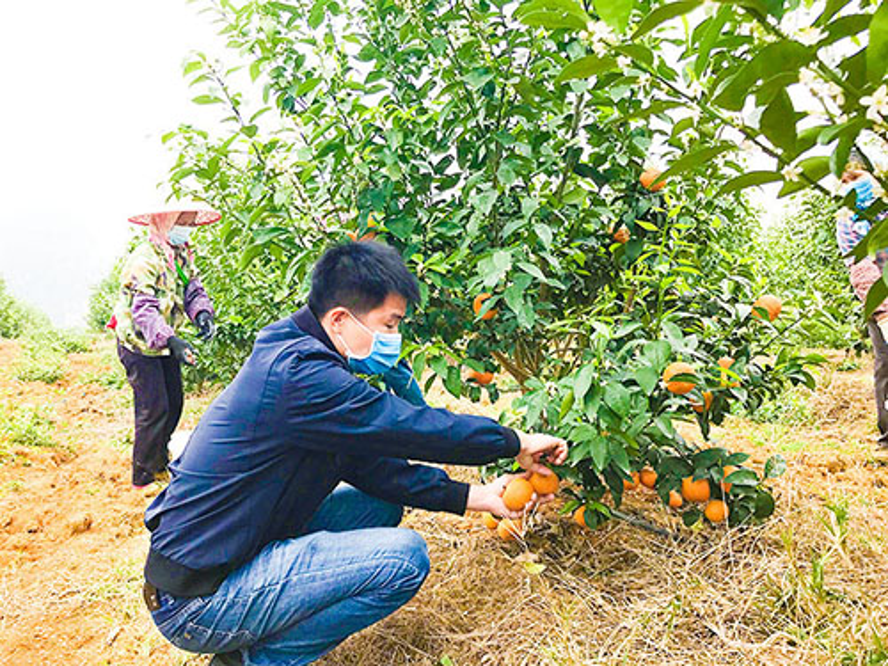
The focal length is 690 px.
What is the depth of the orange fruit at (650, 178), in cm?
192.0
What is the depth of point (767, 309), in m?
1.85
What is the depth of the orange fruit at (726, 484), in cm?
189.9
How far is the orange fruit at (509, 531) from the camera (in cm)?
205.5
